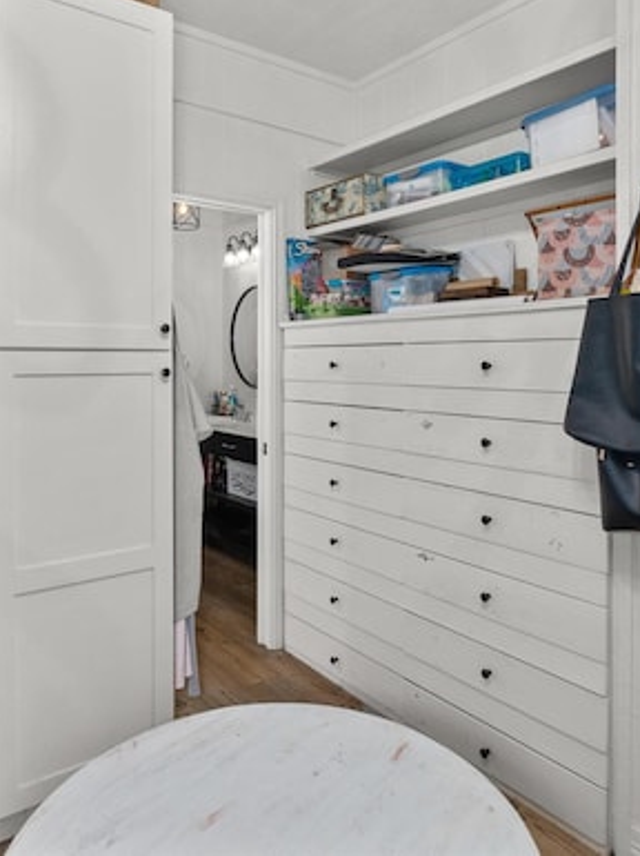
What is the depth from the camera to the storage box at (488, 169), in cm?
239.4
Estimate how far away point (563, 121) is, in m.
2.049
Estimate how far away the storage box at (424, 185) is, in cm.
259.6
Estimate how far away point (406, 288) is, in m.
2.592
